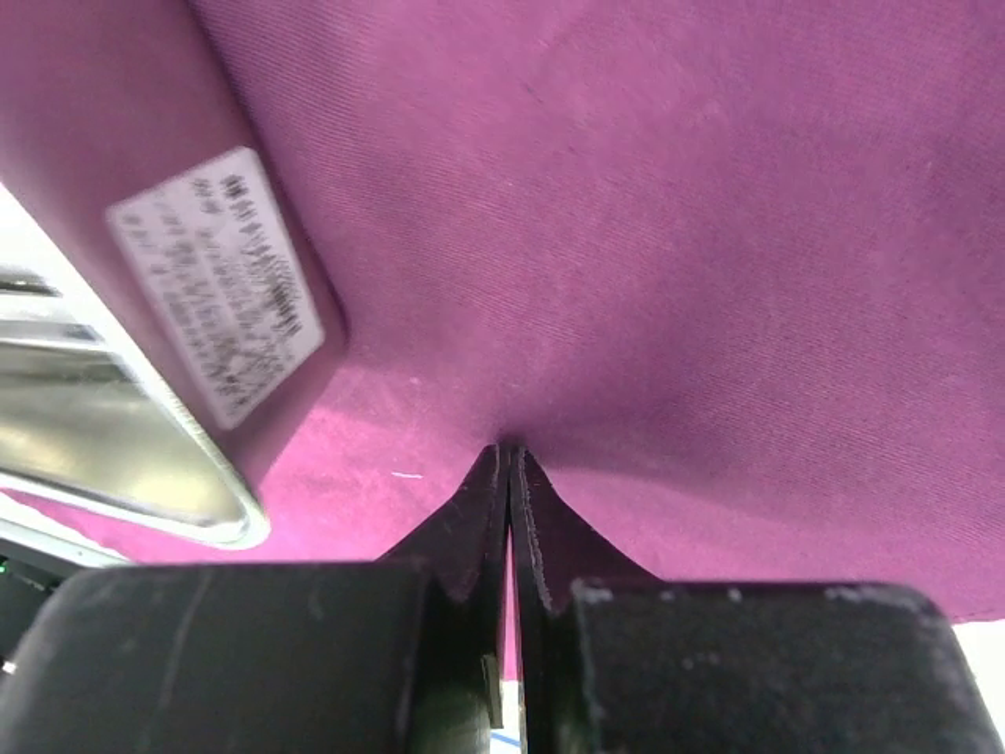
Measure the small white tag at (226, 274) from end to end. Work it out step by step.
Actual size: about 3.9 cm
Edges: (177, 176), (280, 383)
Apparent size = sqrt((280 - 177)^2 + (383 - 176)^2) = 231 px
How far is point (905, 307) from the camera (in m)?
0.090
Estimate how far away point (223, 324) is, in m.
0.100
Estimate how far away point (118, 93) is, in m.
0.080
